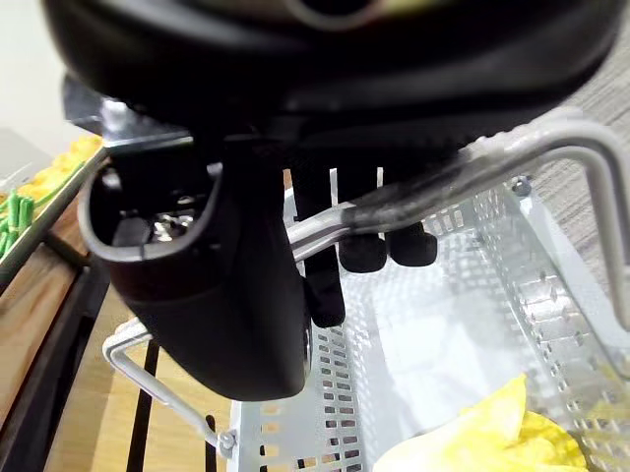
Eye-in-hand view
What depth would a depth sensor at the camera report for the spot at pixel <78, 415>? Maybe 27.6 centimetres.
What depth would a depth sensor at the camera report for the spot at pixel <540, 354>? Maybe 26.8 centimetres.
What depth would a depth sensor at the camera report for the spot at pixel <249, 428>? Maybe 22.5 centimetres.
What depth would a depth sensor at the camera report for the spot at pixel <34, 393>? Maybe 24.9 centimetres.
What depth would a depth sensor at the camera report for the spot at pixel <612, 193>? Maybe 7.9 centimetres.
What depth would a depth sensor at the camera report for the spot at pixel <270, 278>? Maybe 7.0 centimetres.
